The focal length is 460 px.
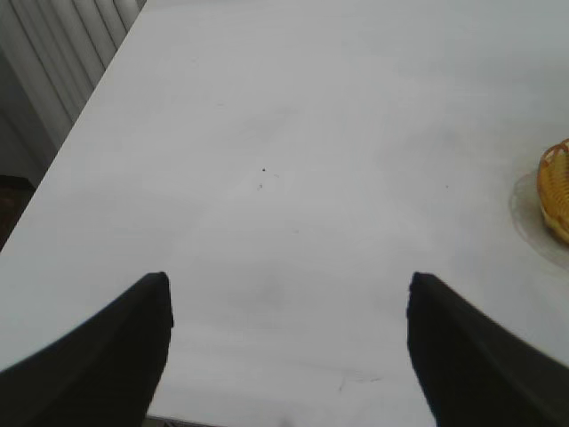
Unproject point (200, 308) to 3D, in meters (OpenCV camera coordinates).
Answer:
(-0.067, 0.079, 0.343)

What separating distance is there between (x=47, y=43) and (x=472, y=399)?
658 mm

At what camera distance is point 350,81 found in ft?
1.637

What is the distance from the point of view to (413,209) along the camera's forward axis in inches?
15.67

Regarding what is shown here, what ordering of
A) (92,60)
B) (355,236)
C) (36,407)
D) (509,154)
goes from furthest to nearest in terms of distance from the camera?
(92,60), (509,154), (355,236), (36,407)

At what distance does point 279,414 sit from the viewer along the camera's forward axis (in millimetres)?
301

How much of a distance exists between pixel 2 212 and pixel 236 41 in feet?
2.693

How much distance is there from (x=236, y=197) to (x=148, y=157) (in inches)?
3.84

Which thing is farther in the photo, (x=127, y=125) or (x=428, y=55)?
(x=428, y=55)

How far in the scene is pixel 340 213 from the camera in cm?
39.5

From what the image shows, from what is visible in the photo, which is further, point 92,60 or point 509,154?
point 92,60

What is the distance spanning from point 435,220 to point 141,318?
334mm

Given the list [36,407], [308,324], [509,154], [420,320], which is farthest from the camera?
[509,154]

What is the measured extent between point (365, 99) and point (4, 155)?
858 millimetres

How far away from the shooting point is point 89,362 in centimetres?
7.6

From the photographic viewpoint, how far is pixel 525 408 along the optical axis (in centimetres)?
7.4

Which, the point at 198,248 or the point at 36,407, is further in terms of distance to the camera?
the point at 198,248

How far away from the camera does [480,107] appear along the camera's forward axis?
1.563 ft

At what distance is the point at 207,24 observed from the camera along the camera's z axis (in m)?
0.558

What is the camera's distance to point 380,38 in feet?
1.787

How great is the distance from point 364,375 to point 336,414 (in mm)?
31

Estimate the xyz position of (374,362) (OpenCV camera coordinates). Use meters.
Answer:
(0.059, 0.112, 0.320)

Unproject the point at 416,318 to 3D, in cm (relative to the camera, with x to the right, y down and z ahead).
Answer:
(3.3, 3.1, 12.1)
